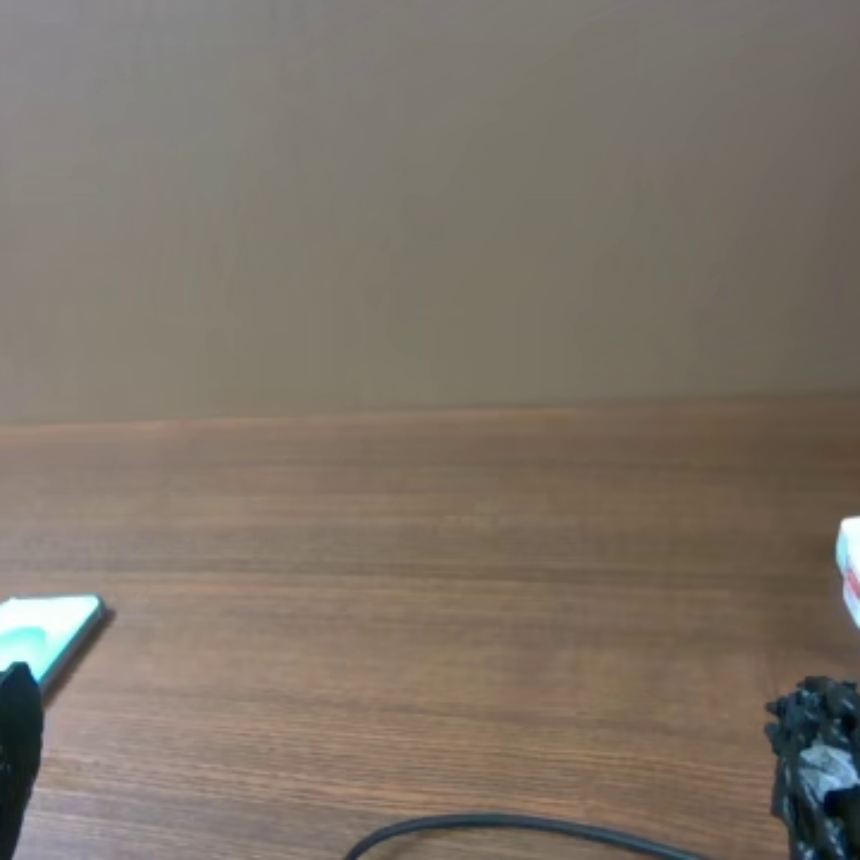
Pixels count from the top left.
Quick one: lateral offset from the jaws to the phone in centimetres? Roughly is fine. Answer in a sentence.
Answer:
In the left-right direction, the phone is displaced from the claw by 21 cm left.
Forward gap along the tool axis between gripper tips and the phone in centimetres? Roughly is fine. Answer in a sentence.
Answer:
Along the gripper's pointing direction, the phone lies ahead of the fingertips by 26 cm.
